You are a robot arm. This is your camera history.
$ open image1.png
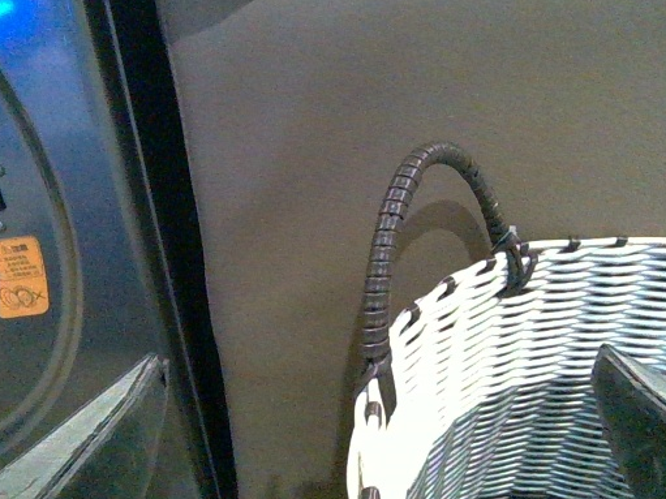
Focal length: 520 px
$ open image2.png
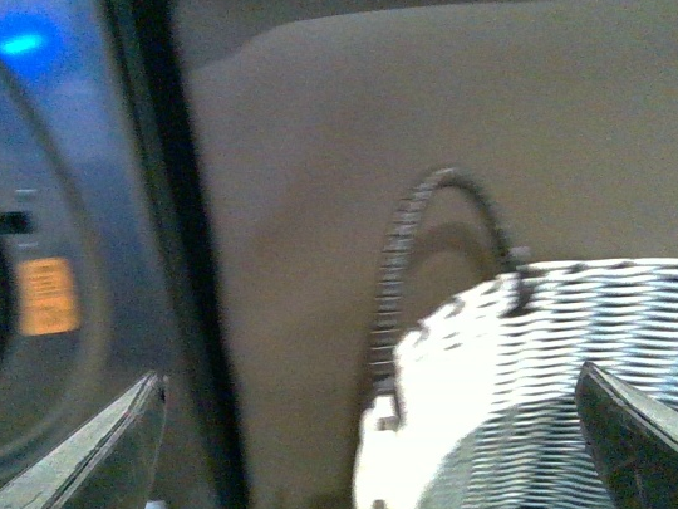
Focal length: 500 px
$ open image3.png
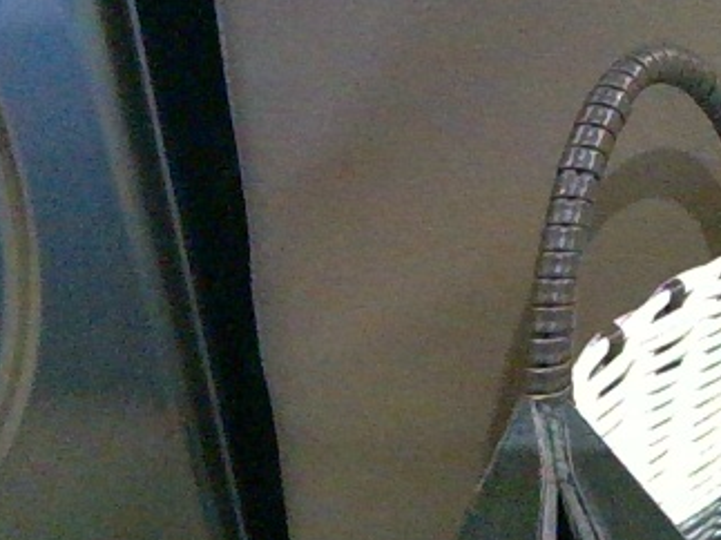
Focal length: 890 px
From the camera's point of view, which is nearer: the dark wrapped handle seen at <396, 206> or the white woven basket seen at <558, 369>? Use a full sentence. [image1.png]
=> Between the dark wrapped handle seen at <396, 206> and the white woven basket seen at <558, 369>, the lens is nearest to the dark wrapped handle.
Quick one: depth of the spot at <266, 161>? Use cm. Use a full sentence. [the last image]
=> The spot at <266, 161> is at a depth of 34.1 centimeters.
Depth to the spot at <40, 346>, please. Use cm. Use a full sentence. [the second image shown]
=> Along the camera's viewing axis, the spot at <40, 346> is 36.1 centimeters out.
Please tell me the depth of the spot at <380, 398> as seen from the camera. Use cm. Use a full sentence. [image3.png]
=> Seen from the camera, the spot at <380, 398> lies at a depth of 39.9 centimeters.
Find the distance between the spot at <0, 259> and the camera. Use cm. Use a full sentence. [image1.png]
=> Relative to the camera, the spot at <0, 259> sits at a depth of 33.3 centimeters.
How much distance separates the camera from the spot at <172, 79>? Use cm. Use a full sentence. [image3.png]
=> The distance from the camera to the spot at <172, 79> comes out to 33.0 centimeters.
